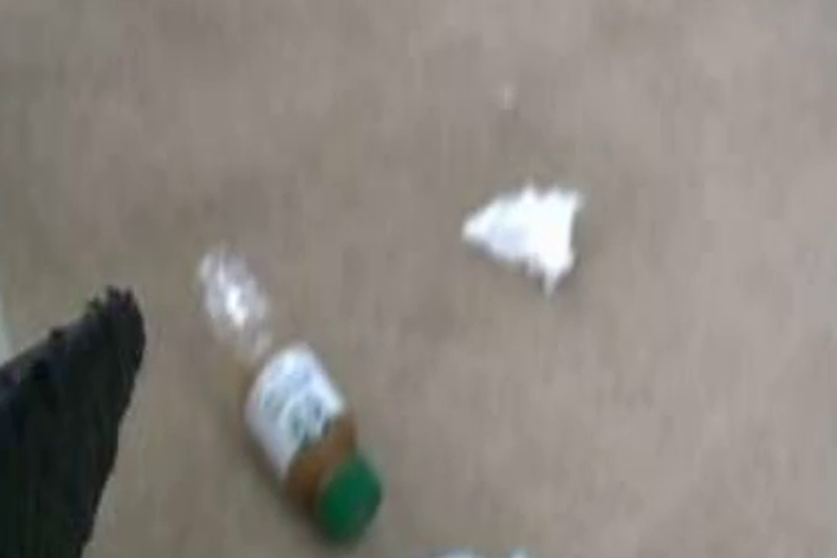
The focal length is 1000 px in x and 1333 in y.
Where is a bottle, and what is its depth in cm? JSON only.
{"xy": [294, 408], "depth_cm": 58.8}
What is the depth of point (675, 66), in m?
1.050
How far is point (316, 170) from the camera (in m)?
0.788
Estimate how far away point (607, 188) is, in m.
0.886
